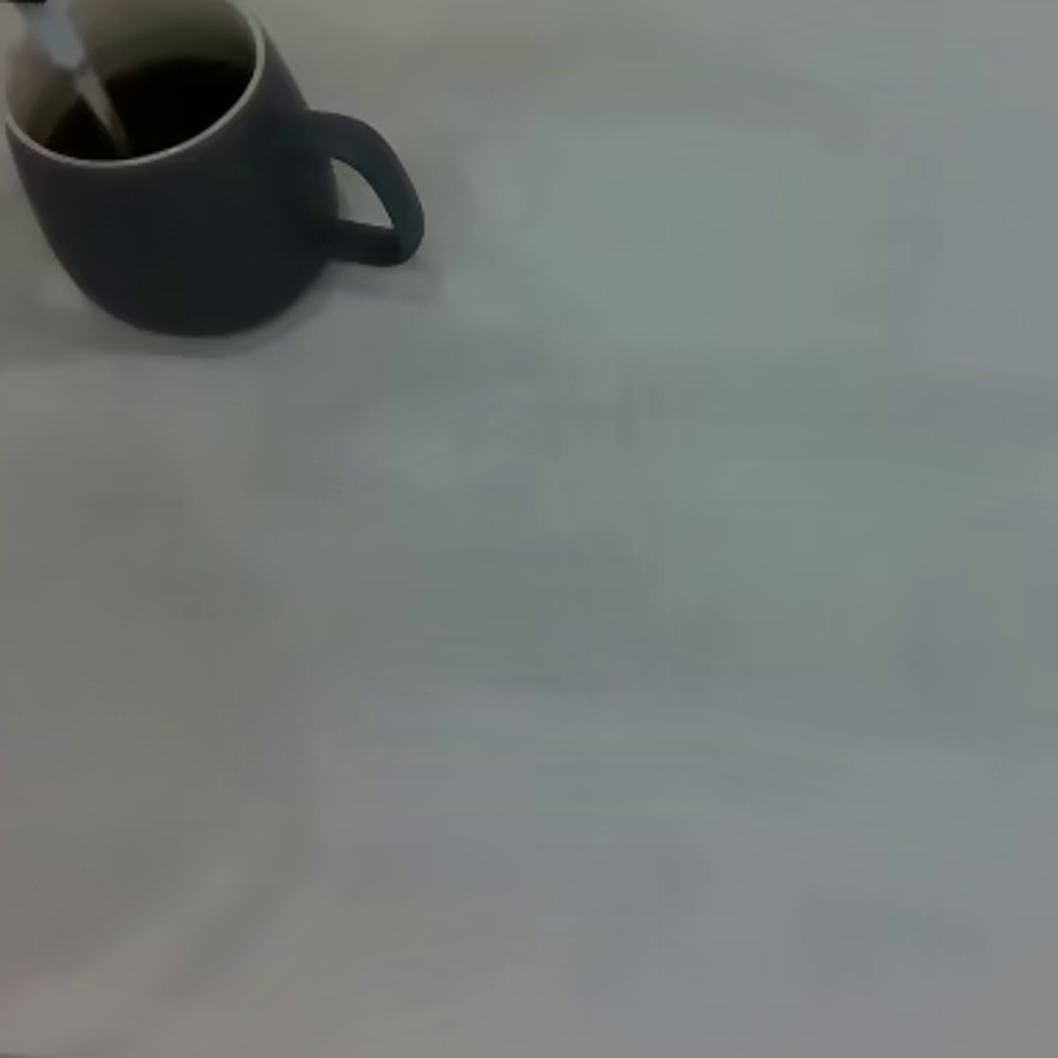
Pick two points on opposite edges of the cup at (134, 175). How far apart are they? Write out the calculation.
True span ≈ 9.5 cm
Edges: (37, 219), (301, 101)
Apparent span = √((301 - 37)² + (219 - 101)²) = 289 px
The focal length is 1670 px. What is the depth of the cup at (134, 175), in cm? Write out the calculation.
Distance from the camera = focal length × true span / apparent span = 1670 × 9.5 / 289 = 54.9 cm
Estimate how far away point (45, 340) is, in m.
0.59
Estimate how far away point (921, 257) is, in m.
0.60
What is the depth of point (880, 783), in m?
0.50
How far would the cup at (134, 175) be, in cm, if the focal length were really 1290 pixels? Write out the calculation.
Distance from the camera = focal length × true span / apparent span = 1290 × 9.5 / 289 = 42.4 cm
